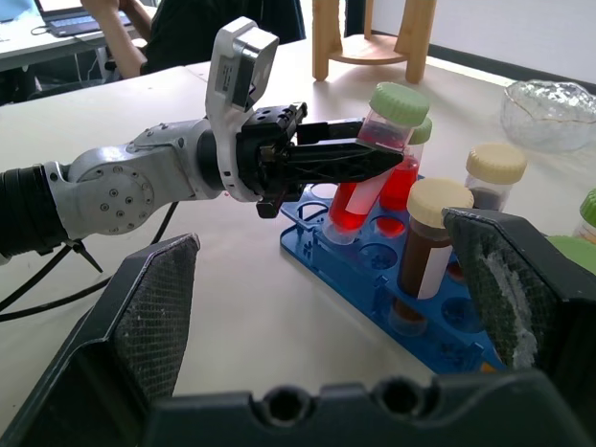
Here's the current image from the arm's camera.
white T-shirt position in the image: not in the image
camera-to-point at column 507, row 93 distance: 50.5 centimeters
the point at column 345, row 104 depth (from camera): 59.8 centimeters
